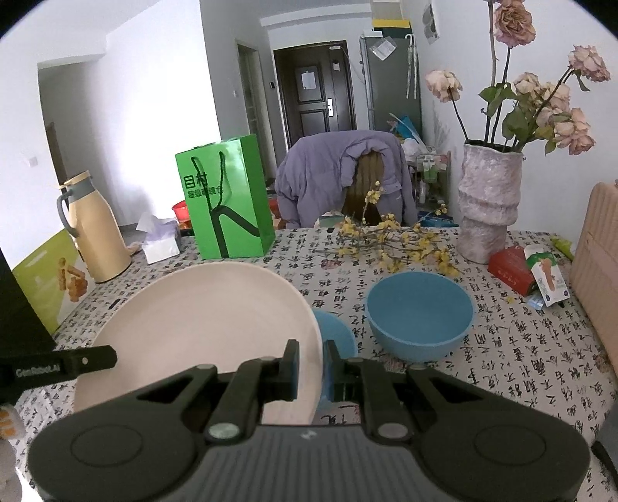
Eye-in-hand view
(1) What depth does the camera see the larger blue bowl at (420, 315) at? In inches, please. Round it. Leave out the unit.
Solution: 17
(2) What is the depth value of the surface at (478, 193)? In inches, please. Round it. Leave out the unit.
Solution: 19
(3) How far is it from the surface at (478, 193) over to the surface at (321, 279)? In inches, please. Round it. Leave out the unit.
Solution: 14
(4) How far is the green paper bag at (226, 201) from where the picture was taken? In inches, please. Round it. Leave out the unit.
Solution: 25
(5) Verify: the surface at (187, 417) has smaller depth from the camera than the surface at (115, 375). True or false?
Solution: True.
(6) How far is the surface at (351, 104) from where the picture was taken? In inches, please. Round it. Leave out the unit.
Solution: 165
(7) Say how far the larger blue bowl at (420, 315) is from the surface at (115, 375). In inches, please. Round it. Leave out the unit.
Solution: 16
